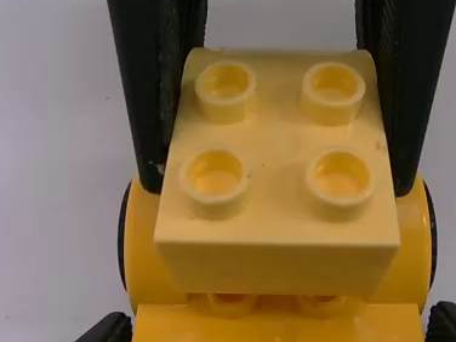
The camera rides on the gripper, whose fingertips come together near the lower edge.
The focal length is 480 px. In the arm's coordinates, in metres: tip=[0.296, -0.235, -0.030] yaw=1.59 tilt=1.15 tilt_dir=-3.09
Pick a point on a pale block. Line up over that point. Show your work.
Pale block: at (278, 153)
Spot straight below the gripper: (274, 335)
Offset right in the picture: about 0.003 m
Offset up in the picture: about 0.013 m
Picture right, in the arm's axes = (cos(yaw), sin(yaw)) = (cos(1.59), sin(1.59)) = (-0.019, 1.000)
Picture up, in the arm's axes = (-sin(yaw), cos(yaw)) = (-1.000, -0.019)
Move = offset right * picture right + offset up * picture up = 0.003 * (-0.019, 1.000) + 0.013 * (-1.000, -0.019) = (-0.013, 0.003) m
New position = tip + move = (0.296, -0.235) + (-0.013, 0.003) = (0.283, -0.232) m
Length of the move = sqrt((-0.013)^2 + 0.003^2) = 0.013 m
Lined up before moving (within 0.02 m)? 0.013 < 0.02, so yes
